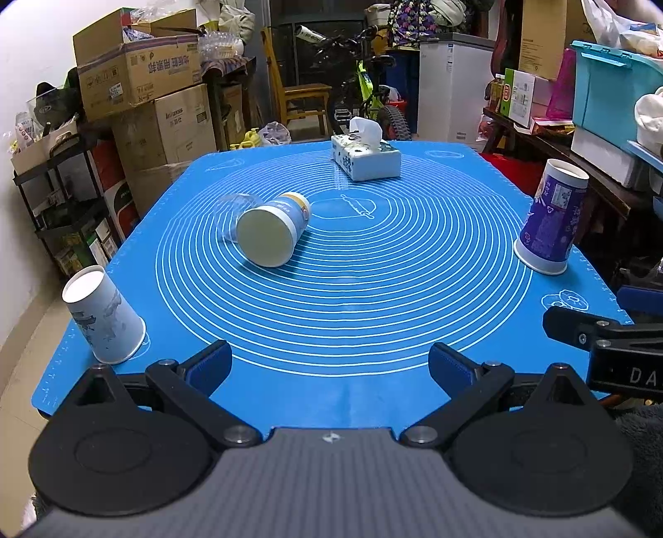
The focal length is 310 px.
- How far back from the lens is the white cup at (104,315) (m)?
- 0.210 meters
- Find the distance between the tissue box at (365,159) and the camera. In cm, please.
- 47.7 centimeters
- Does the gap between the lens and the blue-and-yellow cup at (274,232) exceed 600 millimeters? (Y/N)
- N
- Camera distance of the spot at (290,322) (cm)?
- 27.4 centimeters
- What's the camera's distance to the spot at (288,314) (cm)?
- 28.0 centimeters
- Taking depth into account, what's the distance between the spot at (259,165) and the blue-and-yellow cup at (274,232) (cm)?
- 34.2 centimeters
